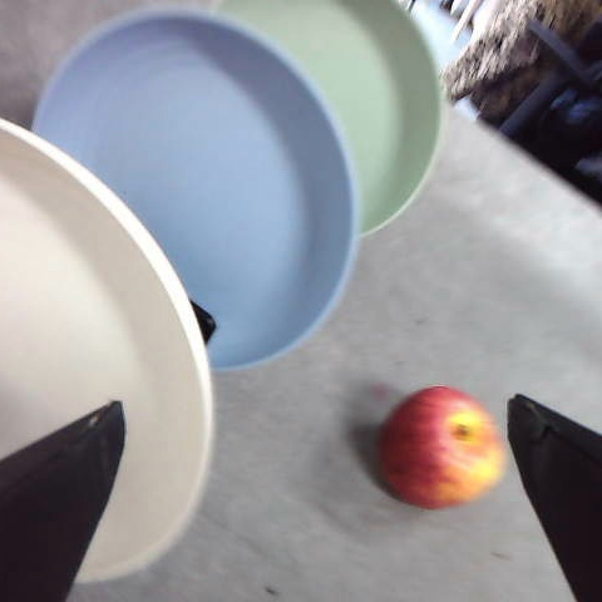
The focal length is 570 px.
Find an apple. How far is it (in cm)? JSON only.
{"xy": [440, 448], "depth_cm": 34.5}
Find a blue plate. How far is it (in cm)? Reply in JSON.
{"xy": [190, 116], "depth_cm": 32.4}
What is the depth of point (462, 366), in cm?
48.2
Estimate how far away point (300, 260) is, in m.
0.326
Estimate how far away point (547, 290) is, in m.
0.595
